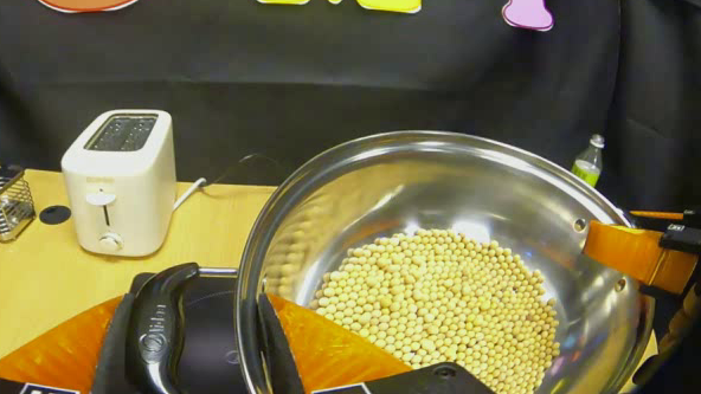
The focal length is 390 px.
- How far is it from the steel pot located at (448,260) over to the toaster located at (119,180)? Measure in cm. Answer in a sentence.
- distance from the steel pot located at (448,260) to the toaster located at (119,180) is roughly 33.9 centimetres
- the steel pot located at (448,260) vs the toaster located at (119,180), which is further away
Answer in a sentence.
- Of the two, the steel pot located at (448,260) and the toaster located at (119,180), the farther is the toaster.
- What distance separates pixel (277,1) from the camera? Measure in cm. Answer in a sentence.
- Seen from the camera, pixel (277,1) lies at a depth of 59.5 centimetres.
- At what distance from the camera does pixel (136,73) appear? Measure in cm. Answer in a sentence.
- From the lens, pixel (136,73) is about 56.0 centimetres away.
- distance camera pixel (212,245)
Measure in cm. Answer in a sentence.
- The depth of pixel (212,245) is 49.5 centimetres.
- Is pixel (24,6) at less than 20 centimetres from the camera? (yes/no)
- No.
